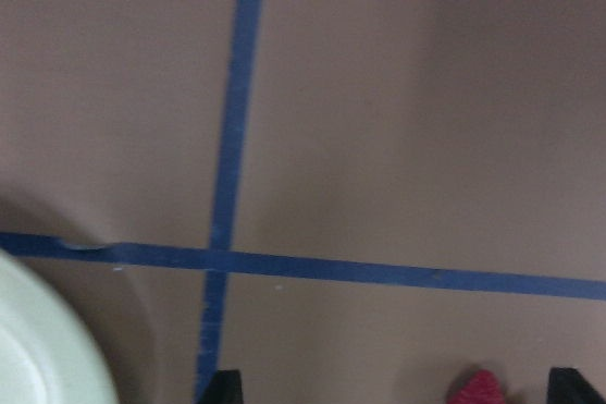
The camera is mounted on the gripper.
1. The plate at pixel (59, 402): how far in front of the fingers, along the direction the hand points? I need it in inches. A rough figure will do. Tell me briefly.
The plate: 2 inches.
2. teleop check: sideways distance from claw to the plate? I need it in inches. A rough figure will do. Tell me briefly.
Looks like 6 inches to the left.
